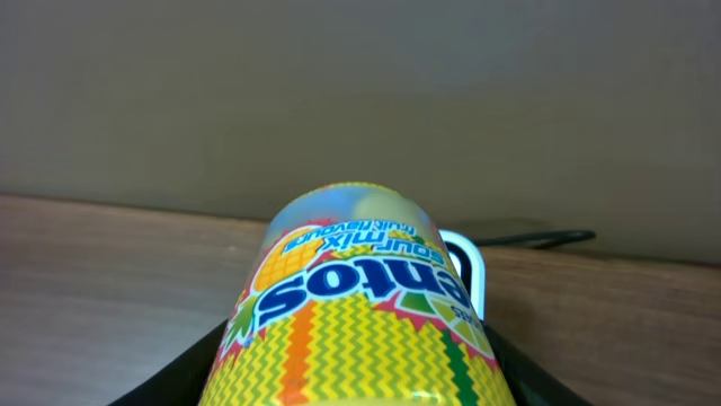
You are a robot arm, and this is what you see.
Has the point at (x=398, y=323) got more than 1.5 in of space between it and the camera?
Yes.

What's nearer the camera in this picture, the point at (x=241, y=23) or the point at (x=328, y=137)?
point at (x=241, y=23)

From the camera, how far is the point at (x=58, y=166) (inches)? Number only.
15.5

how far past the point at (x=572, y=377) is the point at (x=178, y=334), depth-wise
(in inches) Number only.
2.0

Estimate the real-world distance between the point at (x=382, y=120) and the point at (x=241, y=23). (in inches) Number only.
4.4

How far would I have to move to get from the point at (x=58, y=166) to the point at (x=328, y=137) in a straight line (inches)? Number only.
12.7

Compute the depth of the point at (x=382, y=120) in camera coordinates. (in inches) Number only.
10.4

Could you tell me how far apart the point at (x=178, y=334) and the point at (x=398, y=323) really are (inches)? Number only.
11.8

